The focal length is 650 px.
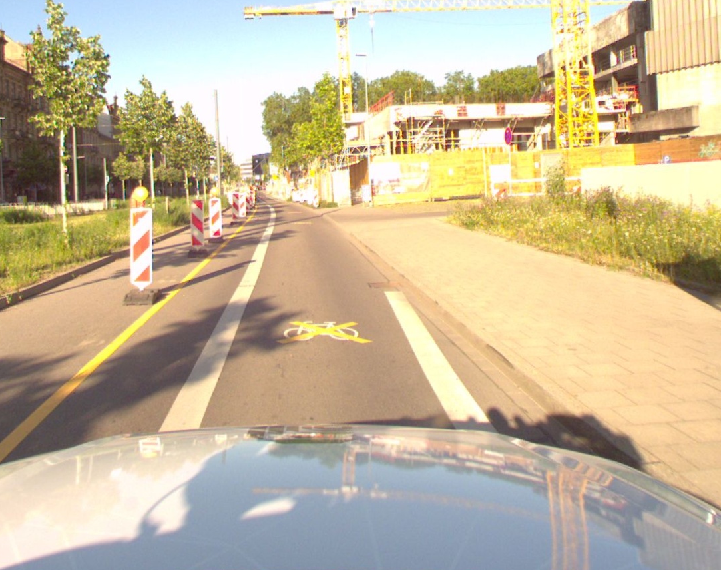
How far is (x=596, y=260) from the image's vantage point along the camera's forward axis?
10464 millimetres

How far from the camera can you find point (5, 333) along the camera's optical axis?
6.83 meters

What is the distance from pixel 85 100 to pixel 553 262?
11.0 m

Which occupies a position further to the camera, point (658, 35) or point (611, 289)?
point (658, 35)

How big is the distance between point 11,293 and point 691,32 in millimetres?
52784

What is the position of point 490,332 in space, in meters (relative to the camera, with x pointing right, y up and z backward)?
(1.20, -0.41, -6.49)

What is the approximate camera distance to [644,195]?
16.5 meters

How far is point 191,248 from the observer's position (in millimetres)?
16096

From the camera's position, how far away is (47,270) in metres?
11.5

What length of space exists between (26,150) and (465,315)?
2717 inches

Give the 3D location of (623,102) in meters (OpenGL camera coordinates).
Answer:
(22.21, 15.58, -56.15)

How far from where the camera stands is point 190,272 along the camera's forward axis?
11.7 meters

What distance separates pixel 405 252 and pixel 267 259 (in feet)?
9.48

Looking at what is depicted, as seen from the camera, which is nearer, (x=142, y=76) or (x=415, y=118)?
(x=142, y=76)

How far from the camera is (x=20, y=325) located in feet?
24.1

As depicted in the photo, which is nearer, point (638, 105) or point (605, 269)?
point (605, 269)

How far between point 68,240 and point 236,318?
7.82 metres

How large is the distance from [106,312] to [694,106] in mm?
51003

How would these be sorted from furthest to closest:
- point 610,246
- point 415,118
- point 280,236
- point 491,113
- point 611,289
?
1. point 491,113
2. point 415,118
3. point 280,236
4. point 610,246
5. point 611,289

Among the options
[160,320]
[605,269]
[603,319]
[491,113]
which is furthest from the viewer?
[491,113]

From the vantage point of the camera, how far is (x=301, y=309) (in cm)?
829

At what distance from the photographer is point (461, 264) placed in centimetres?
1117

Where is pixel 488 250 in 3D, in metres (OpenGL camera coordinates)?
(2.43, 0.70, -12.94)
